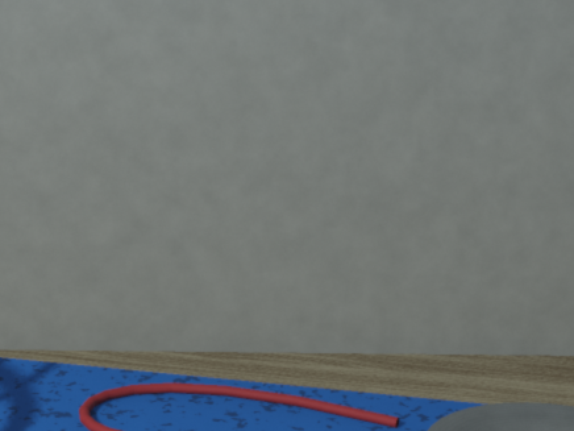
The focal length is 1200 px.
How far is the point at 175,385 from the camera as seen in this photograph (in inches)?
28.78

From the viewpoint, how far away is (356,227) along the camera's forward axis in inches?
108.30

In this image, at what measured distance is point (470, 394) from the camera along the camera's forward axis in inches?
102.36

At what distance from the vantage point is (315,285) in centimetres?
277.5

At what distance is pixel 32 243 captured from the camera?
2.69 metres

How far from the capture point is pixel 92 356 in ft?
8.96

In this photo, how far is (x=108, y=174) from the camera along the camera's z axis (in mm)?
2673

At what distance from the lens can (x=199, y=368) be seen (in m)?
2.69

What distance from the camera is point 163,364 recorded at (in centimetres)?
270.0
